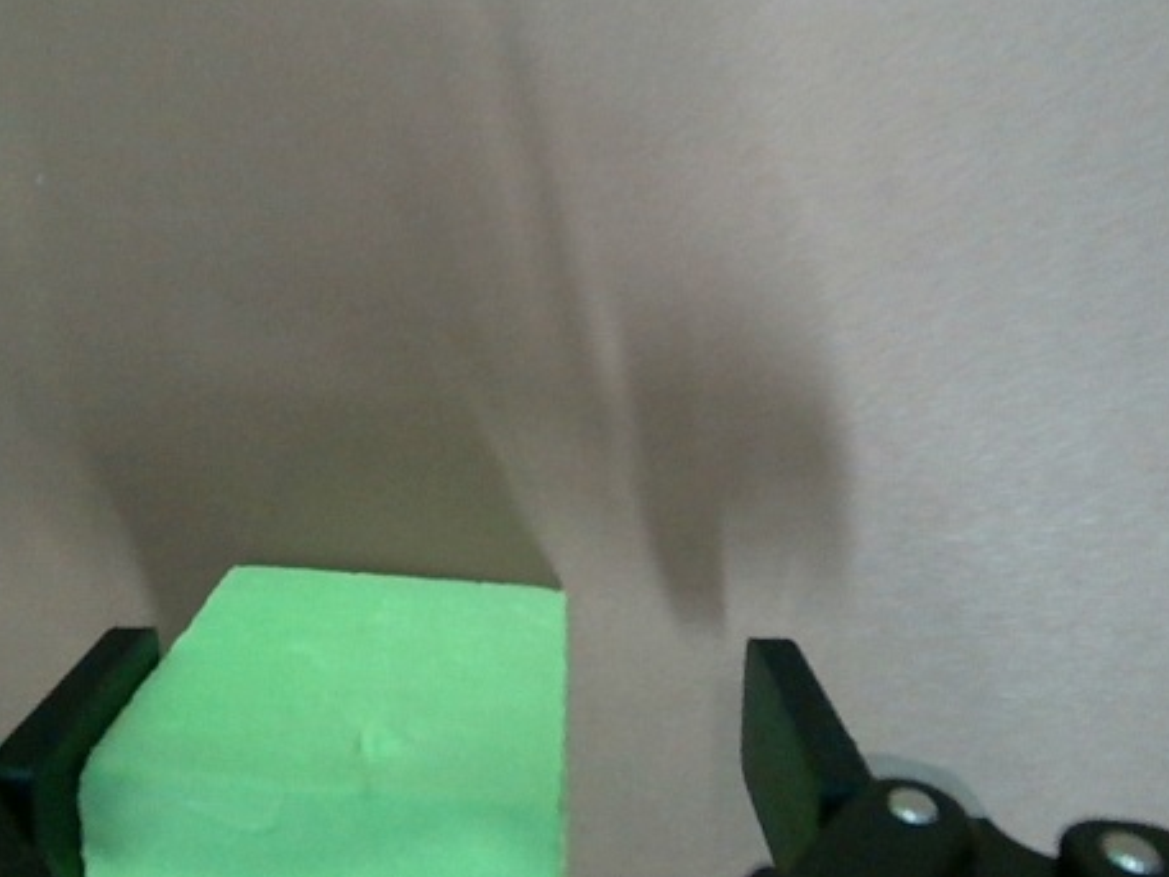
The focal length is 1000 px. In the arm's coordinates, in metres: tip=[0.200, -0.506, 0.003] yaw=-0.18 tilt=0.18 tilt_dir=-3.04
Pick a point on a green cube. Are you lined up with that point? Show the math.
Green cube: at (331, 735)
Going straight down, the gripper lands at: (454, 687)
Offset right in the picture ≈ -0.006 m
Offset up in the picture ≈ 0.013 m (as if seen from straight overhead; perspective puts the point's pixel below the landing spot)
Picture right, in the arm's axes = (cos(yaw), sin(yaw)) = (cos(-0.18), sin(-0.18)) = (0.984, -0.179)
Picture up, in the arm's axes = (-sin(yaw), cos(yaw)) = (0.179, 0.984)
Move = offset right × picture right + offset up × picture up = -0.006 × (0.984, -0.179) + 0.013 × (0.179, 0.984) = (-0.004, 0.014) m
Target = tip + move = (0.200, -0.506) + (-0.004, 0.014) = (0.196, -0.492) m
Distance to move = √((-0.004)² + 0.014²) = 0.015 m
Lined up (within 0.02 m)? 0.015 < 0.02, so yes
